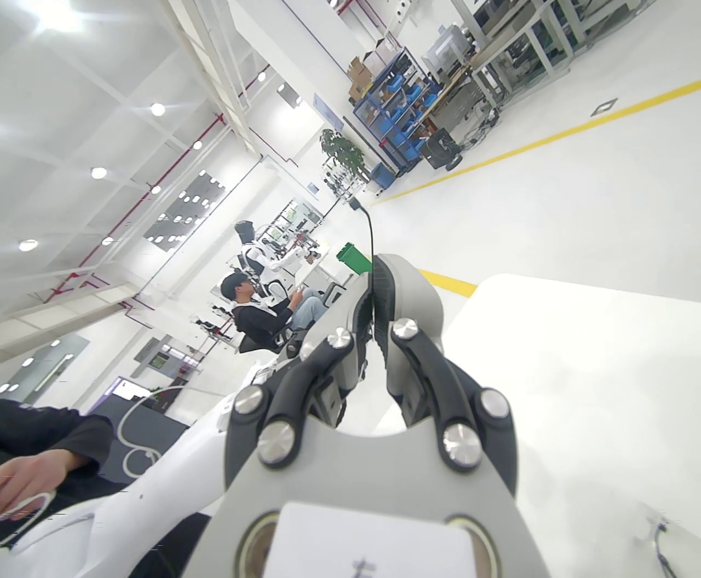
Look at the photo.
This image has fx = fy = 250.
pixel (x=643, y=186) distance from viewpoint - 1150 mm
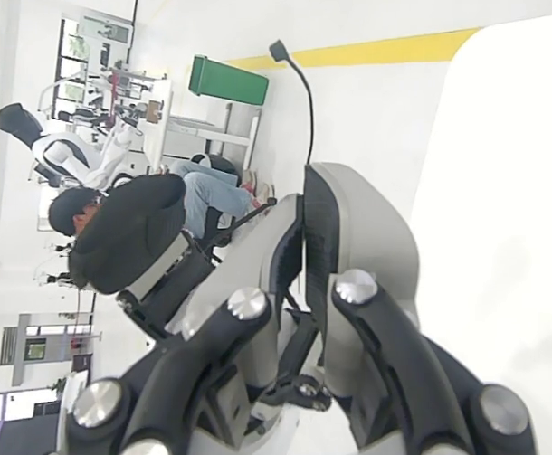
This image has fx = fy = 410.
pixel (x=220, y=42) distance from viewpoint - 3516 mm
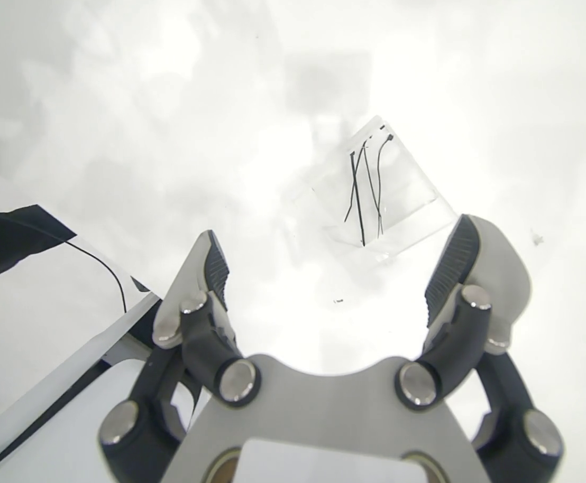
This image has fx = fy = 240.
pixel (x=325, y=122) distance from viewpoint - 183 mm
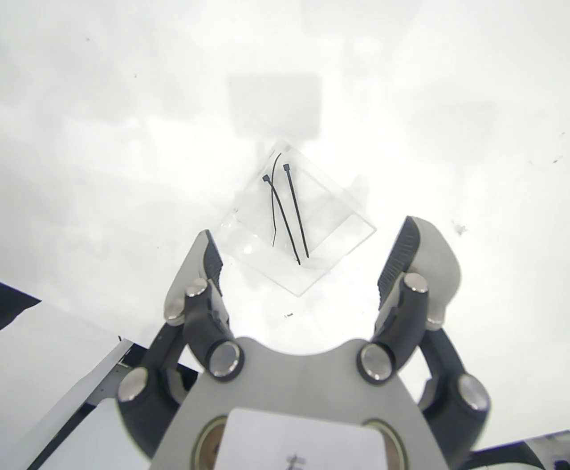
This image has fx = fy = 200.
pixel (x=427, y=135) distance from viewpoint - 152 mm
